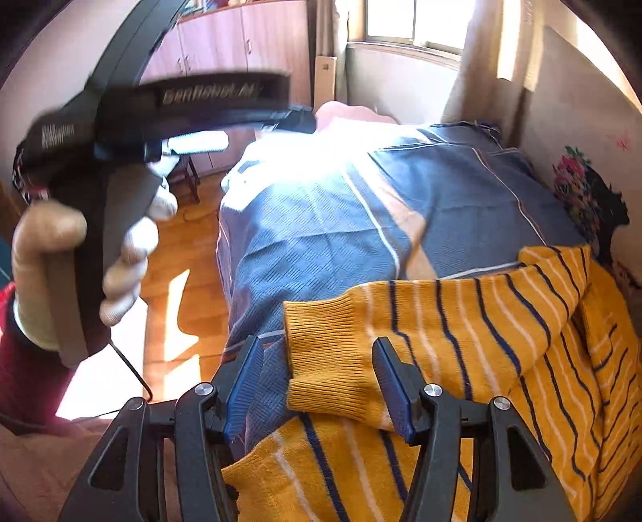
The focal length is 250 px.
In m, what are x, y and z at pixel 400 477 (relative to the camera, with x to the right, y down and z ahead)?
(0.043, 0.106, 0.092)

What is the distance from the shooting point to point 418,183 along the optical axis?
249 mm

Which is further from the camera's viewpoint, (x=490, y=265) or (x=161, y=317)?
(x=161, y=317)

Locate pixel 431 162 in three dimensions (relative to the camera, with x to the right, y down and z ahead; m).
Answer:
(0.153, -0.154, 0.282)

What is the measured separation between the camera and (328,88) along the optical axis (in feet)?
3.490

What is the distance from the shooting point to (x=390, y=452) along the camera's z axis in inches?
4.02

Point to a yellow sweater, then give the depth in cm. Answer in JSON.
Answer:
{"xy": [502, 341], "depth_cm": 13.2}

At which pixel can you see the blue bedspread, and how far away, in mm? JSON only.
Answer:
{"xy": [321, 217], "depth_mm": 208}

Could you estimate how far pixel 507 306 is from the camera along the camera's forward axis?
15.3 cm

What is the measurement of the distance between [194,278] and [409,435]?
1.180m

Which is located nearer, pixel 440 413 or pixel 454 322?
pixel 440 413

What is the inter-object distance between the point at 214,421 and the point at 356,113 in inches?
43.04

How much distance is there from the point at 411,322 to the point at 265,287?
10.0 centimetres

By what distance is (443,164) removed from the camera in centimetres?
28.1

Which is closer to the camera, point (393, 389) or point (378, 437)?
point (393, 389)

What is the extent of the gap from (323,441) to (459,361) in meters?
0.091

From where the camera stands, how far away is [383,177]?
25.3 centimetres

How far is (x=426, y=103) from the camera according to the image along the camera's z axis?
637 mm

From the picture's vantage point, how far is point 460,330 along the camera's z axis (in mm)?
146
